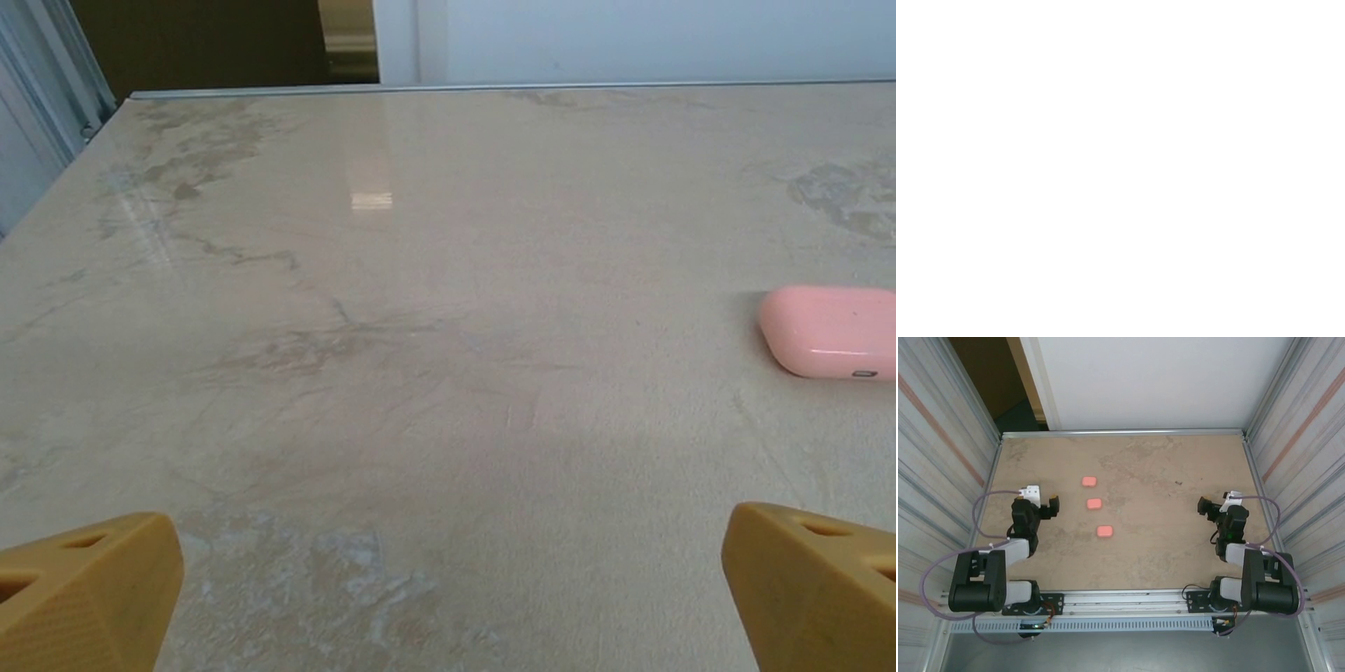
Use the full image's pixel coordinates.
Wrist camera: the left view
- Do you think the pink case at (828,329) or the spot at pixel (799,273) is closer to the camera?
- the pink case at (828,329)
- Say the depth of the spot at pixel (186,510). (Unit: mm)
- 193 mm
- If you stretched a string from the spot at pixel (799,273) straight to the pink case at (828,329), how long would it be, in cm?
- 6.4 cm
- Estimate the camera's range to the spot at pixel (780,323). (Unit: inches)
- 8.9 in
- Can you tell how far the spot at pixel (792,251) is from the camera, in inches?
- 11.0 in
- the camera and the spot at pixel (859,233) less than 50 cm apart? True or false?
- true
